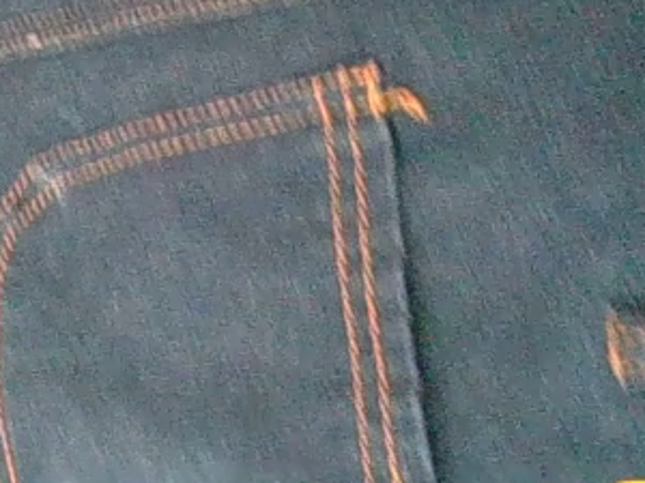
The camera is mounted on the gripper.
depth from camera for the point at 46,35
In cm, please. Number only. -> 24.2
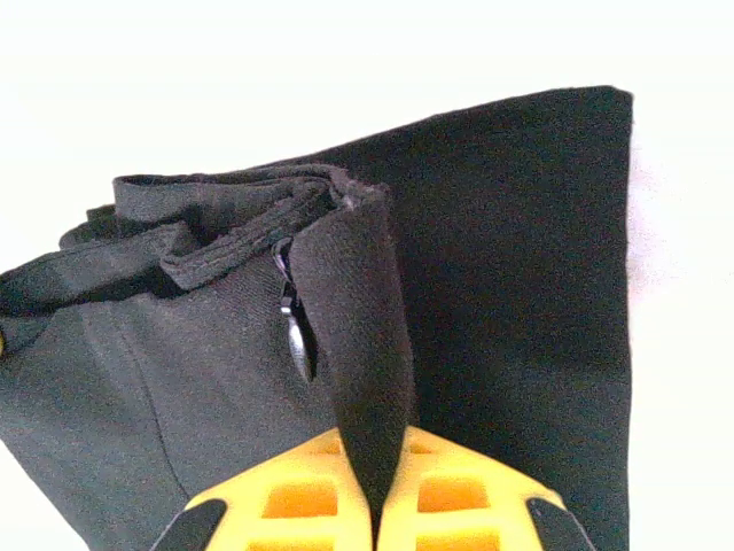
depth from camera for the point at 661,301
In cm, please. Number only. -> 11.7
